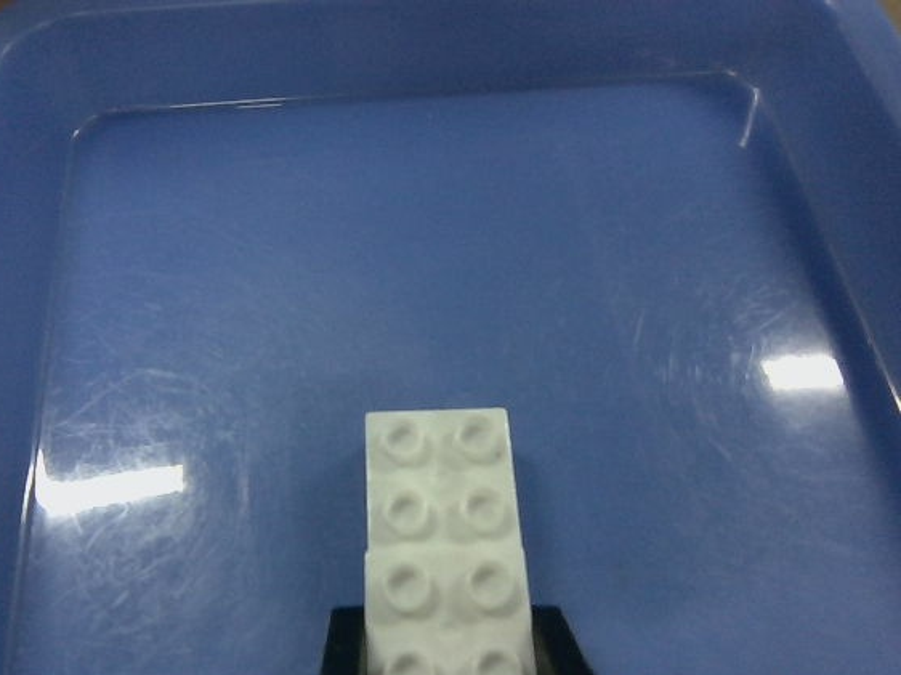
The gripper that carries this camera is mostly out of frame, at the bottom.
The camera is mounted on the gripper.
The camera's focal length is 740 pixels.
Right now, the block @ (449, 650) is 2 centimetres from the gripper tips.
